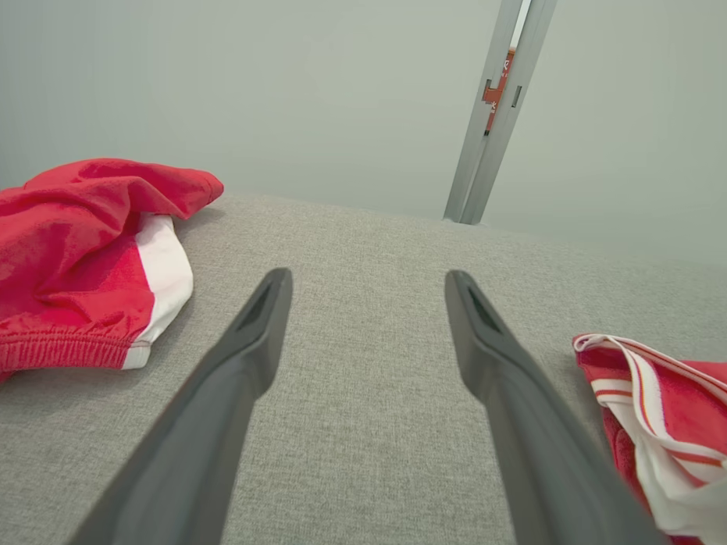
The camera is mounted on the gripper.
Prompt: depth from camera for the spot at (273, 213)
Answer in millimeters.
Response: 406 mm

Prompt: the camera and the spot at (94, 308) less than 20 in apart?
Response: yes

